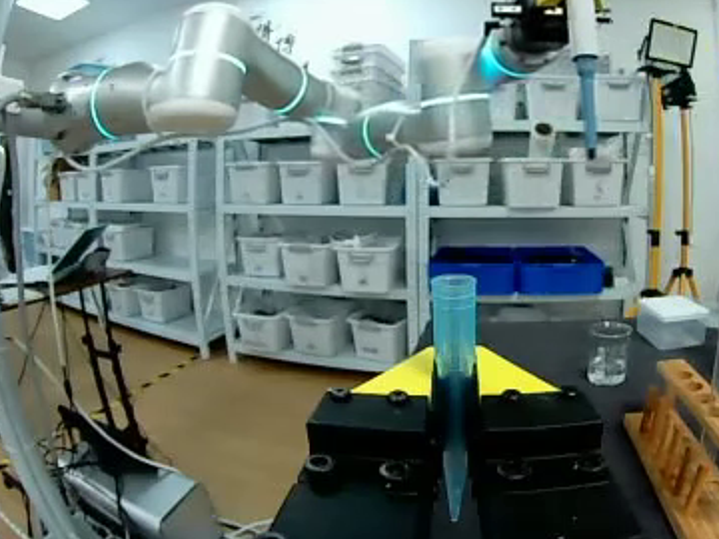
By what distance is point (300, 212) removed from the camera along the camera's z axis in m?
2.238

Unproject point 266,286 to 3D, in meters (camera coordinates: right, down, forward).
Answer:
(-0.534, 0.106, 2.382)

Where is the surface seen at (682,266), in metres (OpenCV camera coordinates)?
(1.633, 0.048, 1.712)

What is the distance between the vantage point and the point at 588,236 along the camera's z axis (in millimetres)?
2255

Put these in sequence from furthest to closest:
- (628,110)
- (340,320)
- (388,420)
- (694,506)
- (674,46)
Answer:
(340,320) > (628,110) > (674,46) > (694,506) > (388,420)

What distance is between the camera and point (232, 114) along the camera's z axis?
0.558 metres

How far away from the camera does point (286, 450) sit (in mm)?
1669

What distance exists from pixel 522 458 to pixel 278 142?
2796mm

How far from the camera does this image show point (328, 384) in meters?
2.295

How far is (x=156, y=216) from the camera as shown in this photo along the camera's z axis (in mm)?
3222

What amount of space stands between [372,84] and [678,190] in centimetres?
193.0

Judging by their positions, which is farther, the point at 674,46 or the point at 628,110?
the point at 628,110

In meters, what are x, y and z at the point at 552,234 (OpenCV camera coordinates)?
(1.144, -0.192, 2.328)

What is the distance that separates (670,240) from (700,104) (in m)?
0.921

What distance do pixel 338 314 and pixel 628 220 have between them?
180.2 centimetres

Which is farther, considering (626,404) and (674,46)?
(674,46)

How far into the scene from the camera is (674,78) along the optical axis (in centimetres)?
156.4

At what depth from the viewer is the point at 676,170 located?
196.7 centimetres

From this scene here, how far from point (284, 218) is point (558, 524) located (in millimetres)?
2800

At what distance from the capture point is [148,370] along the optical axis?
235.2 cm

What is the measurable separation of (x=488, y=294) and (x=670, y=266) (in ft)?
4.185

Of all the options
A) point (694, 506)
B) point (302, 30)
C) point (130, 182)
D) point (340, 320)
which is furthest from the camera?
point (130, 182)
